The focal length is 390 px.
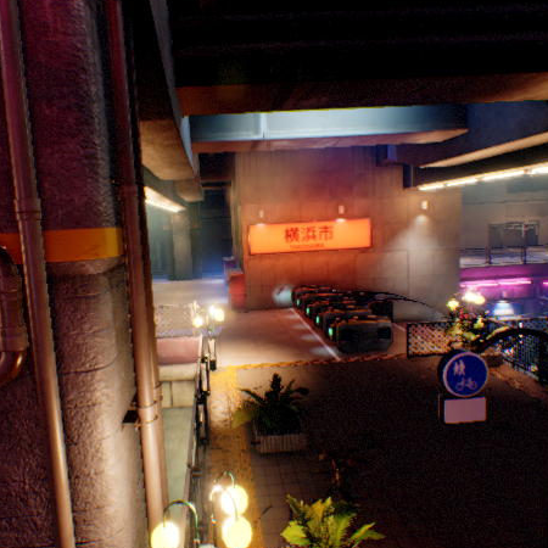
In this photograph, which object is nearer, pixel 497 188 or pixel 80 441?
pixel 80 441

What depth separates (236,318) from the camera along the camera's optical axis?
20000 millimetres

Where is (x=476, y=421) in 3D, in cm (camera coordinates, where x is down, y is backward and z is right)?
(340, -971, 462)

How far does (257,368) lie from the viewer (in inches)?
519

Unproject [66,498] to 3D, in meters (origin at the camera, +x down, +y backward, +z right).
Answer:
(2.29, -3.82, -2.13)

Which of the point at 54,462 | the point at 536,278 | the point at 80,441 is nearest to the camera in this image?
the point at 54,462

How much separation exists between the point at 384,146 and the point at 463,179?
4.76 meters

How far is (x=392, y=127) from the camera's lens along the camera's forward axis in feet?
45.7

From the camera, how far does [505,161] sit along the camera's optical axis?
48.3 feet

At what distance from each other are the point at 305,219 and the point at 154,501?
18117 millimetres

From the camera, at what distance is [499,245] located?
169 ft

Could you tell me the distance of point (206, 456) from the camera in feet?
27.2

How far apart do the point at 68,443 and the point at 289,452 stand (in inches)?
213

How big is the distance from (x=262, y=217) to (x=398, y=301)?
7925 millimetres

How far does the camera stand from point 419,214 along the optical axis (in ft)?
74.2

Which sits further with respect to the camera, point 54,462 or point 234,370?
point 234,370

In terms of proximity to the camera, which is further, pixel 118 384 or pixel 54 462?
pixel 118 384

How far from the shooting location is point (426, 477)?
770cm

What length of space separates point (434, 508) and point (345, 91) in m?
8.25

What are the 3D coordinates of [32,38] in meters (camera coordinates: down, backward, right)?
(-2.26, -3.44, -2.32)

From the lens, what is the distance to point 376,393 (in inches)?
441

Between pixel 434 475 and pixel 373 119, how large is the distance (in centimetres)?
1091

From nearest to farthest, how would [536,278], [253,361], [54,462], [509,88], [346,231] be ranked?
[54,462], [509,88], [253,361], [346,231], [536,278]
